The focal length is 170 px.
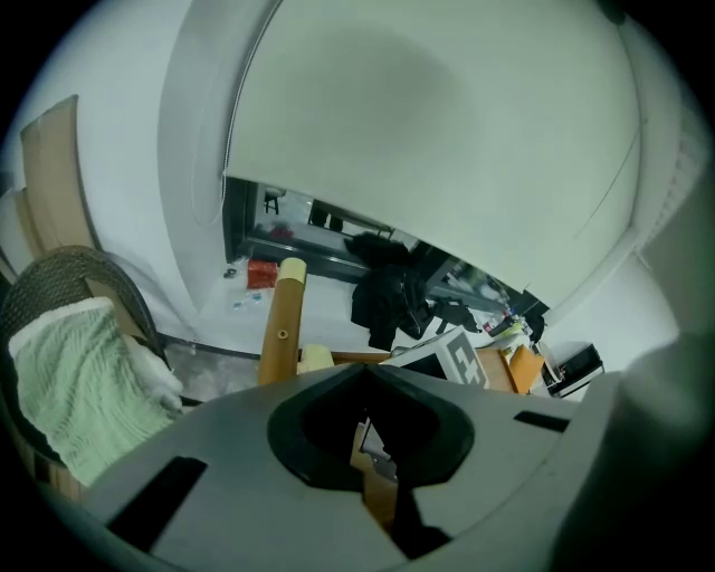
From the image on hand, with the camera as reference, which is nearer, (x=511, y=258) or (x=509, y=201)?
(x=509, y=201)

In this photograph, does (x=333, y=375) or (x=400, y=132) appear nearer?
(x=333, y=375)

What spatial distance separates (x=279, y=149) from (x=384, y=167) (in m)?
0.263

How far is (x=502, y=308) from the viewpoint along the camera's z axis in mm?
1421

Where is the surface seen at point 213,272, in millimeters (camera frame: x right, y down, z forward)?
(-498, -40, 463)

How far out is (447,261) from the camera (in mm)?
720

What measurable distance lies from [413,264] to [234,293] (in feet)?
2.814

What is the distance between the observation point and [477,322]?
1.079 metres

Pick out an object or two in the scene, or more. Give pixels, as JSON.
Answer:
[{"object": "dark woven basket", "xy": [106, 274]}]

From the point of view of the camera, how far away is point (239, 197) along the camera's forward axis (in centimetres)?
47.0

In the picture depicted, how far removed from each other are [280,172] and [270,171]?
1.05 inches

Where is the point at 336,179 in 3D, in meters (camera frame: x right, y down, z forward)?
(-0.063, -0.268, 0.388)

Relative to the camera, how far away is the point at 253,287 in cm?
55.3

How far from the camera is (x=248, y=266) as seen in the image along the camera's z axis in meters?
0.594

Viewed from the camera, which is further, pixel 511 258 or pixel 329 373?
pixel 511 258

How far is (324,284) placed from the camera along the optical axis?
2.373ft

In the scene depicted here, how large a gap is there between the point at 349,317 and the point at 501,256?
76.2 cm

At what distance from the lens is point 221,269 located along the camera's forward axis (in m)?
0.519
